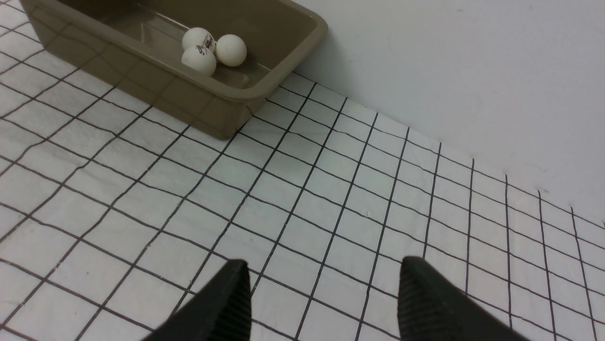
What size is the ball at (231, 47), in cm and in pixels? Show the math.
True size ~ 3.9 cm
Opposite edges: (231, 34), (231, 66)
Apparent size = 66 - 34 = 32 px
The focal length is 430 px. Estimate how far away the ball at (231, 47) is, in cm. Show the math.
Distance = focal length * true size / apparent size = 430 * 3.9 / 32 = 52.4 cm
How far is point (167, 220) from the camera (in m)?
0.381
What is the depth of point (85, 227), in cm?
35.4
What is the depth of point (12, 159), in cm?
37.5
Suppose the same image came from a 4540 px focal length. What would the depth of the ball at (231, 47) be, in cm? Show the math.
Distance = focal length * true size / apparent size = 4540 * 3.9 / 32 = 553.3 cm
